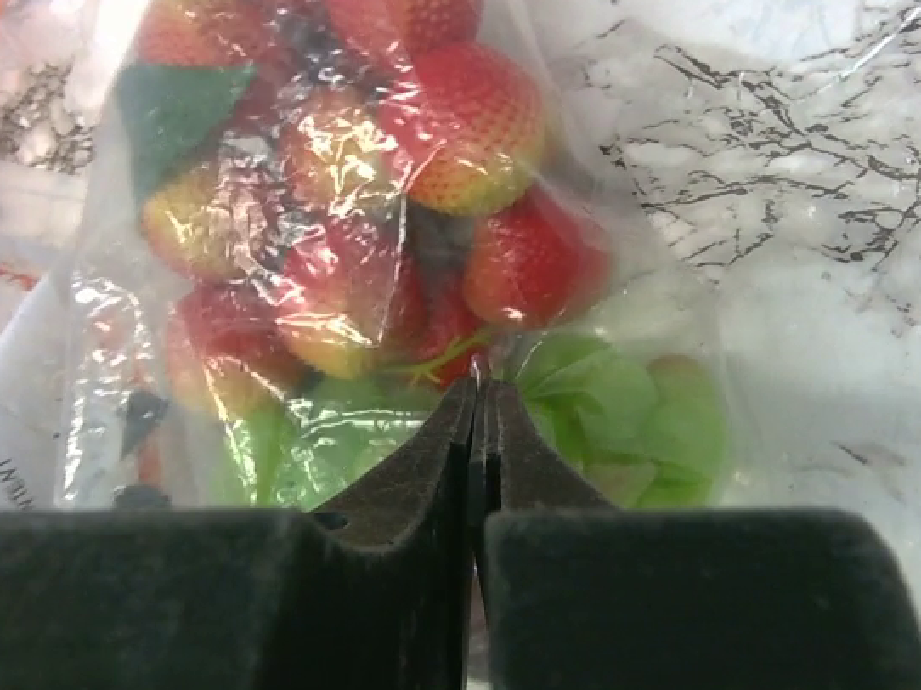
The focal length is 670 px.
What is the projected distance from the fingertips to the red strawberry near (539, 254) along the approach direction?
Still 1.0 in.

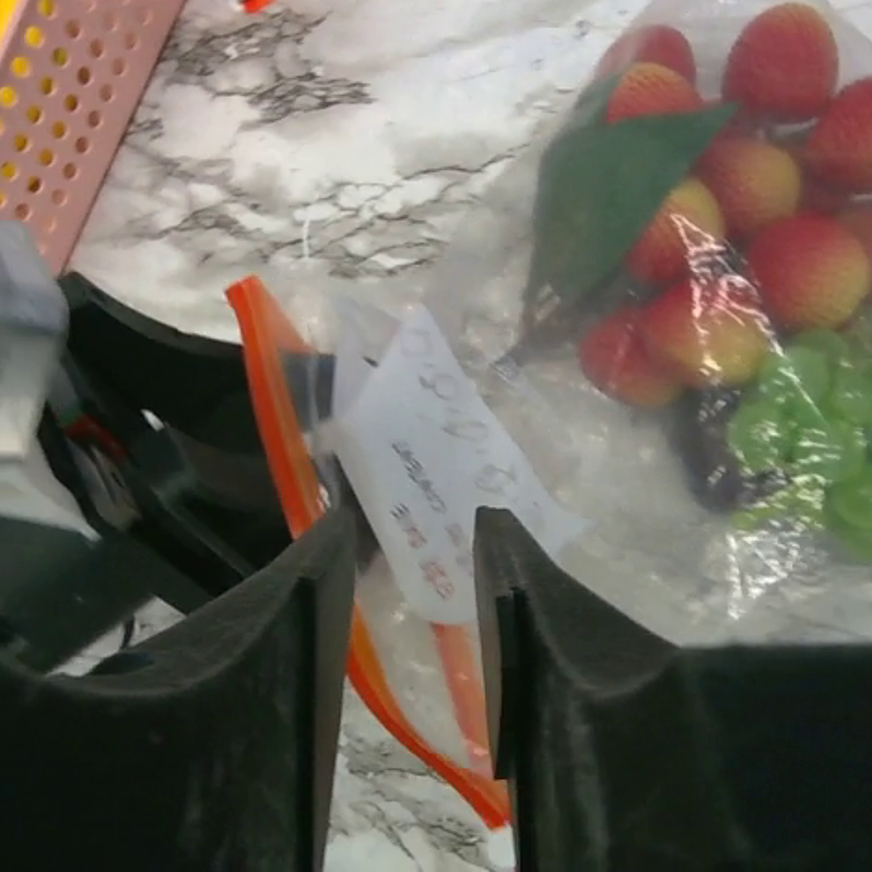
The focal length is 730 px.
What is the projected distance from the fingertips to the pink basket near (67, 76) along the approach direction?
Still 10.9 in.

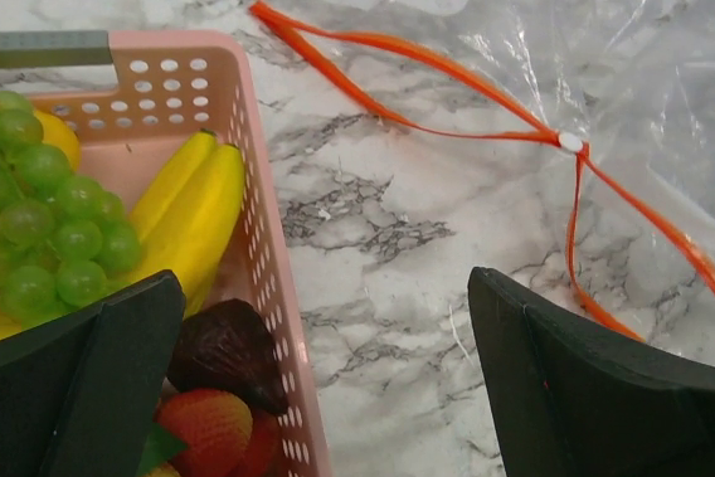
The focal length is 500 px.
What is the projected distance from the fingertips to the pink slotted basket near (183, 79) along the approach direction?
Still 5.8 in.

